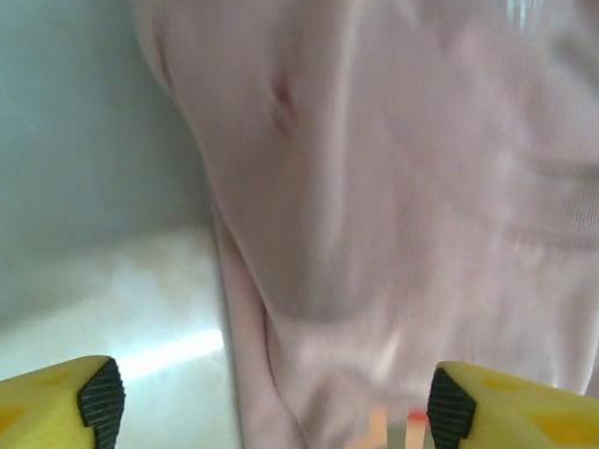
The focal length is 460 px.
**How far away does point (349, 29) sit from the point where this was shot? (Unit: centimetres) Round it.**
Point (349, 29) sits about 13 cm away.

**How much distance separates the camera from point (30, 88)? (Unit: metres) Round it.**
About 0.09 m from the camera.

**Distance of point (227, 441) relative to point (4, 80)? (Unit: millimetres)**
Roughly 118 mm in a straight line.

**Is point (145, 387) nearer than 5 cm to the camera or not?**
no

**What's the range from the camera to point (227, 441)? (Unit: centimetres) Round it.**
About 14 cm from the camera.

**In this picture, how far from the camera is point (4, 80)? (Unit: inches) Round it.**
Approximately 4 in.

